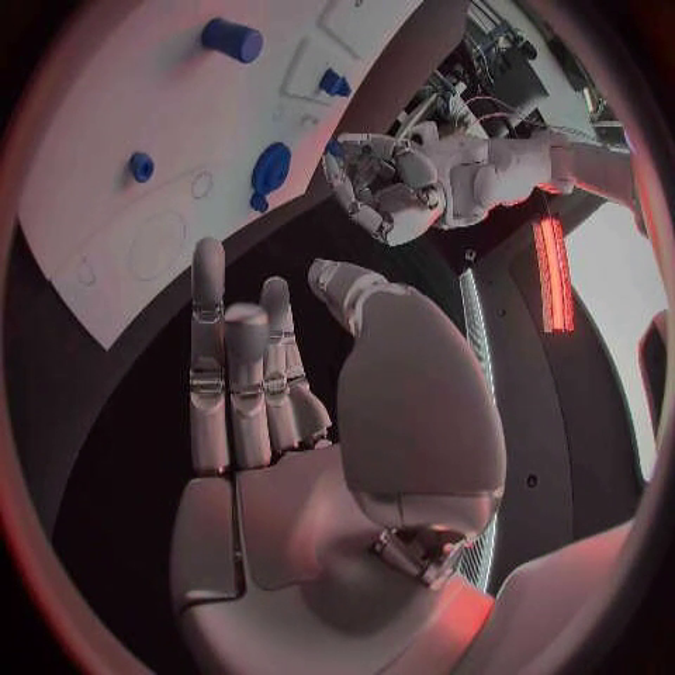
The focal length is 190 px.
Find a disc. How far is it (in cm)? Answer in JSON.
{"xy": [270, 168], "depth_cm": 18.4}
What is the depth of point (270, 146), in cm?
16.8
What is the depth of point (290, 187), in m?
0.29
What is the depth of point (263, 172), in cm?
18.1
